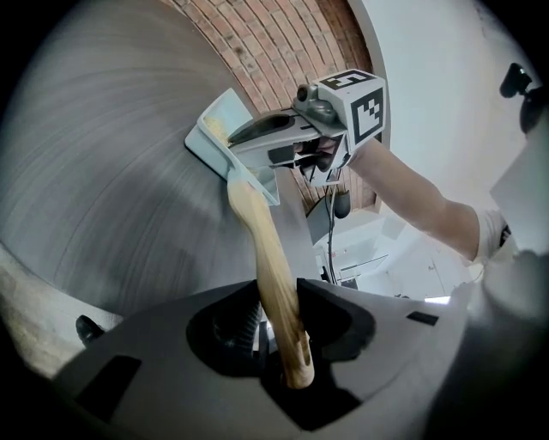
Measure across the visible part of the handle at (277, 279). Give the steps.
True size ≈ 2.4 cm
Edge pixels: (258, 286), (291, 275)
Size in pixels = sqrt((291 - 258)^2 + (286 - 275)^2) = 35 px
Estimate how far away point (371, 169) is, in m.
0.190
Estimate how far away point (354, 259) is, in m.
1.807
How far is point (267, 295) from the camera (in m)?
0.079
